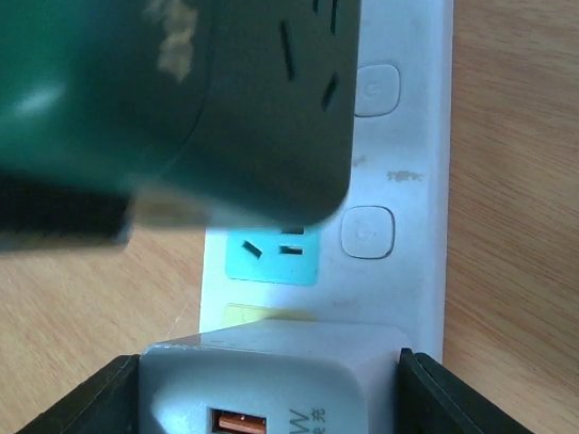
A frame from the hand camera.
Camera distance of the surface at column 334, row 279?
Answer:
~122 mm
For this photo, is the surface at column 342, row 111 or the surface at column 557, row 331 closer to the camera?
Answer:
the surface at column 342, row 111
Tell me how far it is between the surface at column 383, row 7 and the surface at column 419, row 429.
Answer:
~110 mm
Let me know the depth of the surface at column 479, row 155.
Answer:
~139 mm
